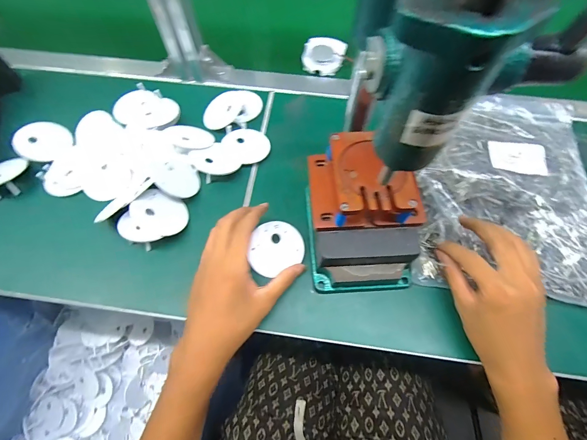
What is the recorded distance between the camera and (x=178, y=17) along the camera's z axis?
1.288ft

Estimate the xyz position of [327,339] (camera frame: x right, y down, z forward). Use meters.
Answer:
(0.036, 0.127, 0.328)

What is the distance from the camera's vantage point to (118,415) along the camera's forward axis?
23.80 inches

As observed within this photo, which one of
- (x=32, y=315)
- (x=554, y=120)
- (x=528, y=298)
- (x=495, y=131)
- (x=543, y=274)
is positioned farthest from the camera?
(x=32, y=315)

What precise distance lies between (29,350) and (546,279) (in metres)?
0.819

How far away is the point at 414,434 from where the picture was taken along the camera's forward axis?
16.50 inches

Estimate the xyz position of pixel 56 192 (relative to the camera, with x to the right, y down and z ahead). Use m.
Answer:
(-0.296, -0.034, 0.386)

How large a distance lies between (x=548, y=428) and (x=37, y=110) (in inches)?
30.39

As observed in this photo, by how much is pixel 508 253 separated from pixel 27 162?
1.865 ft

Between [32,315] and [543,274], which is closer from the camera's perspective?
[543,274]

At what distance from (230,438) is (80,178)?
41.4 centimetres

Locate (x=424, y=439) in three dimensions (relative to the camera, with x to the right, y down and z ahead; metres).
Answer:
(0.178, 0.299, 0.419)

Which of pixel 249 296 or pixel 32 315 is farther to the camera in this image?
pixel 32 315

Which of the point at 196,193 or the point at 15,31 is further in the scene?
the point at 15,31

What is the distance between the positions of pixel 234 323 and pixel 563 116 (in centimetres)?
51.6

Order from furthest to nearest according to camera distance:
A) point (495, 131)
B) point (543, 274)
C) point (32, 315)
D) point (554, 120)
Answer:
point (32, 315), point (554, 120), point (495, 131), point (543, 274)

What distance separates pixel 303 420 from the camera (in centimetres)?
43.2

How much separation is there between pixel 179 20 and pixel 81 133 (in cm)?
20.0

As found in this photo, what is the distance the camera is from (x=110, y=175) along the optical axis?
0.392m

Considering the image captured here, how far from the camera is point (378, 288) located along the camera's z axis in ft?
1.112

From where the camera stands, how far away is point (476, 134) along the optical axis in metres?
0.380

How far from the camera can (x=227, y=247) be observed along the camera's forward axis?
0.998 feet

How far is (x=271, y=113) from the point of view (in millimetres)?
449
